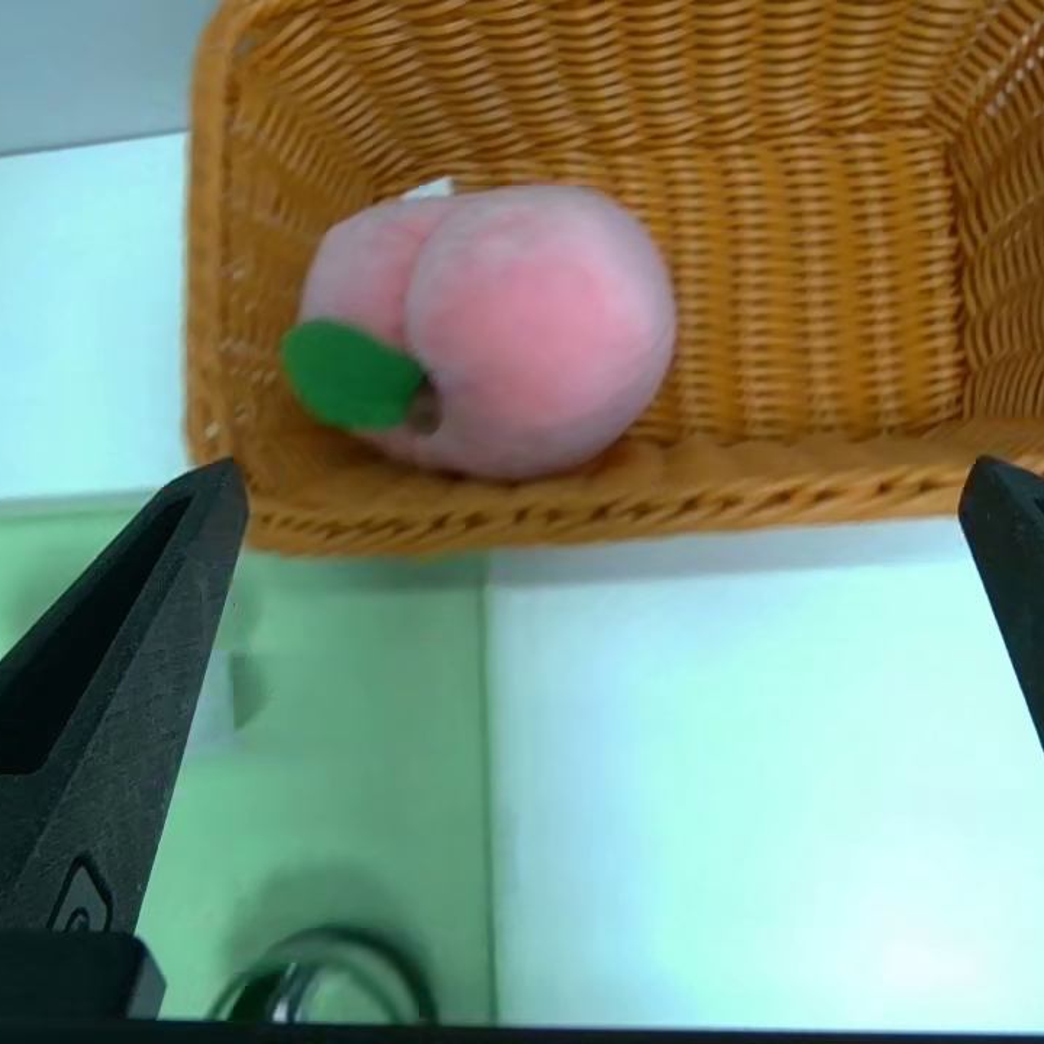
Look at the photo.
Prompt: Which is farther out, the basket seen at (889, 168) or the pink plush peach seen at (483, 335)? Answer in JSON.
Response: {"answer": "basket"}

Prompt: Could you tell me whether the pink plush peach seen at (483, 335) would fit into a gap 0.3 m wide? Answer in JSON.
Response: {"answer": true}

